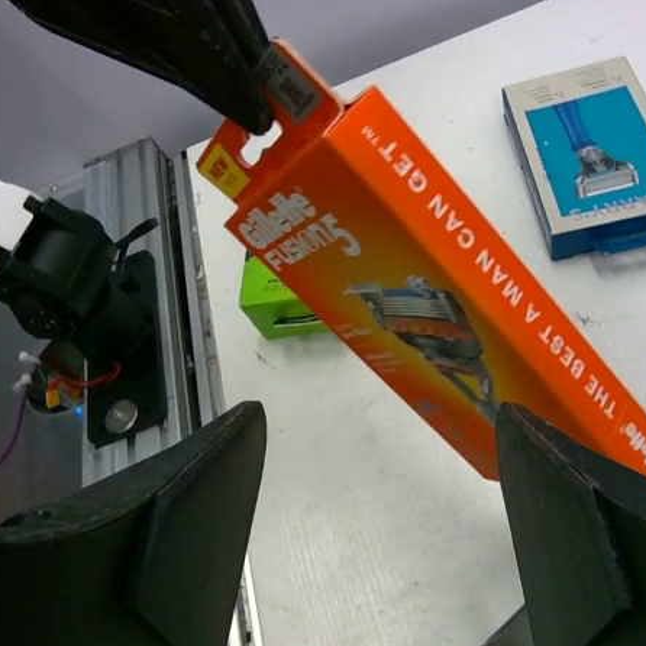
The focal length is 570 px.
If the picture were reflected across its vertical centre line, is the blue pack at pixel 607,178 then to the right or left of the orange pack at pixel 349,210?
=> left
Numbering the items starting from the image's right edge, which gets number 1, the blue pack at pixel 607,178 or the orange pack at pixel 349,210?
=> the blue pack
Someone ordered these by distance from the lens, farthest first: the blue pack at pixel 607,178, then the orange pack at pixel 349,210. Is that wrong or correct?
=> correct
